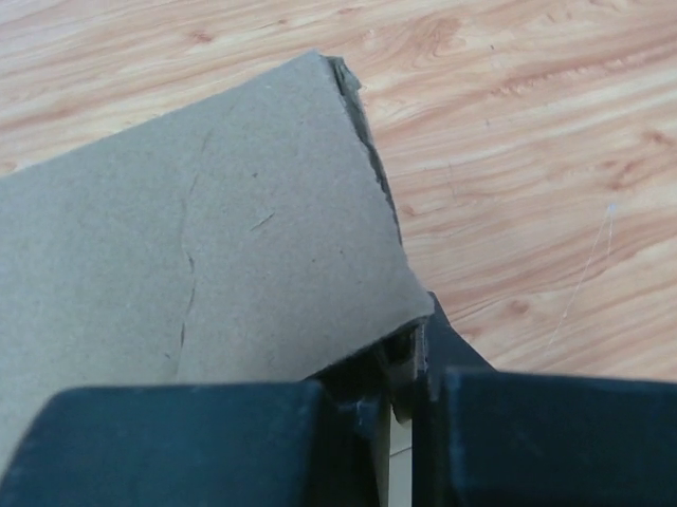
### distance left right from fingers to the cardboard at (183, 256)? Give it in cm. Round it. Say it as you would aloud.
Four centimetres to the left

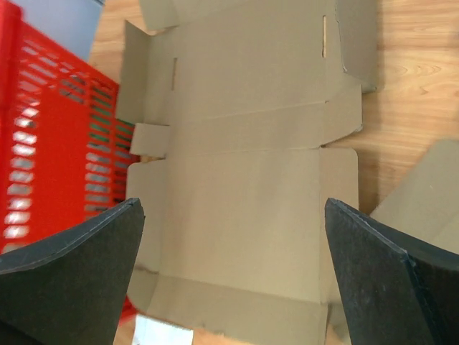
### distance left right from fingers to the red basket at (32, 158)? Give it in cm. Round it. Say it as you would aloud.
Twenty-three centimetres to the left

